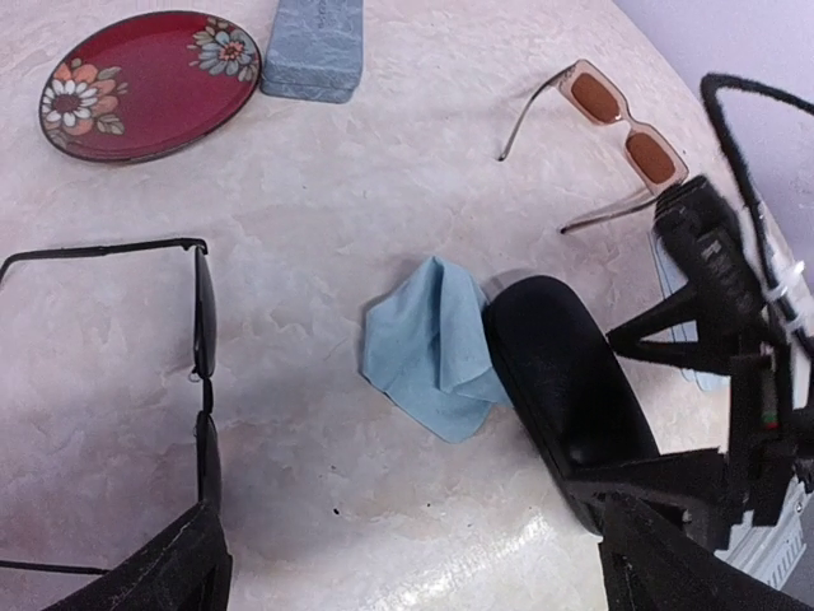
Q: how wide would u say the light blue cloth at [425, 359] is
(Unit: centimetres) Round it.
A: 8 centimetres
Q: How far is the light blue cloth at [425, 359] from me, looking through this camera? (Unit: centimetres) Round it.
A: 24 centimetres
